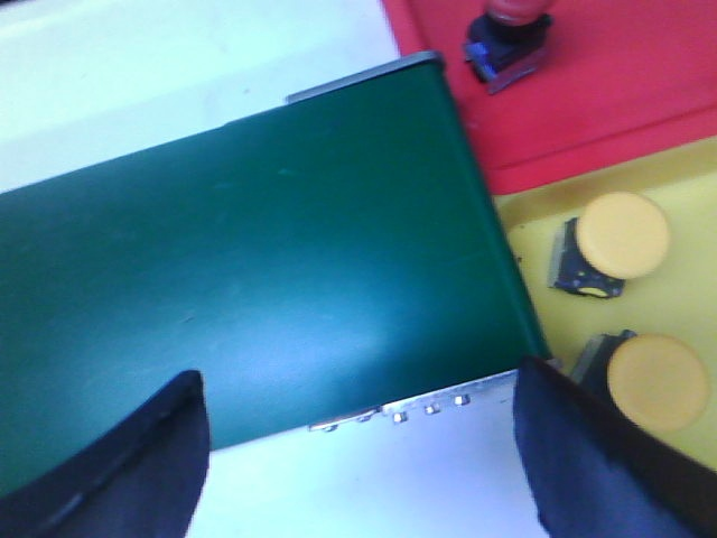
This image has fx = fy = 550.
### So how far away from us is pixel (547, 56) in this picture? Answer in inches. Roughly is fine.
13

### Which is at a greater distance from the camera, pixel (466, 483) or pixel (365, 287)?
pixel (466, 483)

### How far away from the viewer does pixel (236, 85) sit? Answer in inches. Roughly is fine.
14

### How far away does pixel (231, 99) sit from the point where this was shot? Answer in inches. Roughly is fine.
14

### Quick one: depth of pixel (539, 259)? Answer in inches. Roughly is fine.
12

